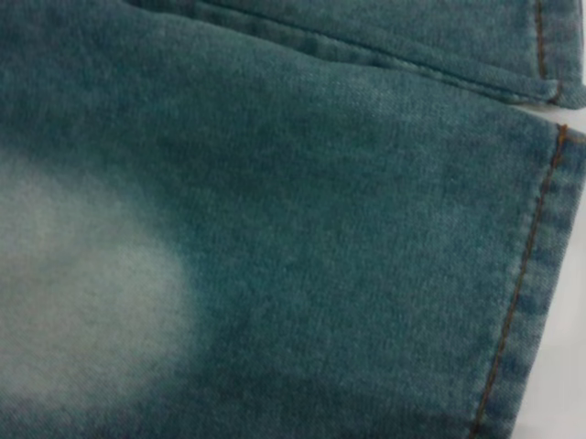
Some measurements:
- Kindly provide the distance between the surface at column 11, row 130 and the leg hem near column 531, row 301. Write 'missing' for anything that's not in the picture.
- 8.5 in.
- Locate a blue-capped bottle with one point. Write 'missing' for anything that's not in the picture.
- missing
